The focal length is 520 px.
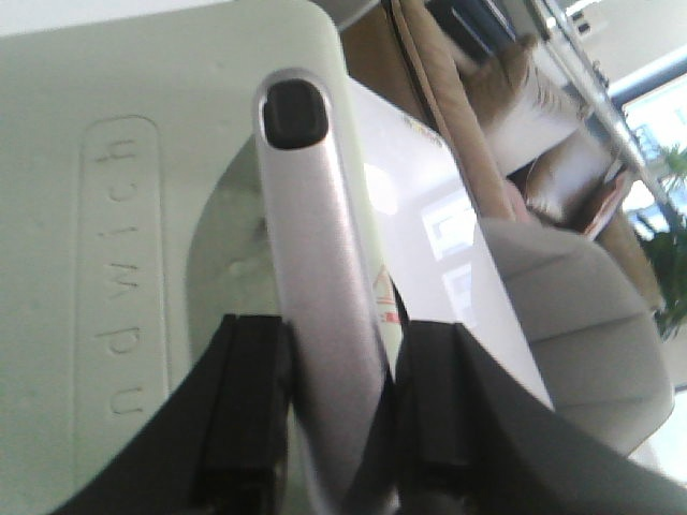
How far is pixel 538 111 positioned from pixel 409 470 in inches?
78.54

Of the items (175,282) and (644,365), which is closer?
(175,282)

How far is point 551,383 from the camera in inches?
35.91

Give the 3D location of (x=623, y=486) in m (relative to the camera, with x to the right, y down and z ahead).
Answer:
(0.035, 0.032, 0.066)

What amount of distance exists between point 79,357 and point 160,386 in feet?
0.086

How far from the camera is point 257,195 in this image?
0.529ft

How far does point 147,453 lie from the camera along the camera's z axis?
0.074 meters

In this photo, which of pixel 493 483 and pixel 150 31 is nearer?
pixel 493 483

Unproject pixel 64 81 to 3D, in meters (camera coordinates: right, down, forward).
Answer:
(-0.101, -0.055, 0.192)

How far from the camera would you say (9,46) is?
20.1 centimetres

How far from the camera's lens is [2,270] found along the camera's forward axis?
0.163 m

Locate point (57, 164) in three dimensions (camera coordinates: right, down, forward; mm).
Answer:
(-96, -23, 178)

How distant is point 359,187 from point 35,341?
0.105 m

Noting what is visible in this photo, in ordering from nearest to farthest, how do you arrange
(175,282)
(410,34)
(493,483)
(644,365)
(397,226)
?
(493,483) → (175,282) → (397,226) → (644,365) → (410,34)

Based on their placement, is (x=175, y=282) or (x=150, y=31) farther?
(x=150, y=31)

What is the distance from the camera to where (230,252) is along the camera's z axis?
0.162 m

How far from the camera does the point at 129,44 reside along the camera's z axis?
19.7 centimetres

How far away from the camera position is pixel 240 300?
0.157 metres

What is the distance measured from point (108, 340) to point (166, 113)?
0.258 ft

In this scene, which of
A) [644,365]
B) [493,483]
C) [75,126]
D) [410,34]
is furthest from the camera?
[410,34]

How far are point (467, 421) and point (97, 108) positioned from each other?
0.164 m

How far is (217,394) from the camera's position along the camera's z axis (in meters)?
0.088

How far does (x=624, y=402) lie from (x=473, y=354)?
91.7cm
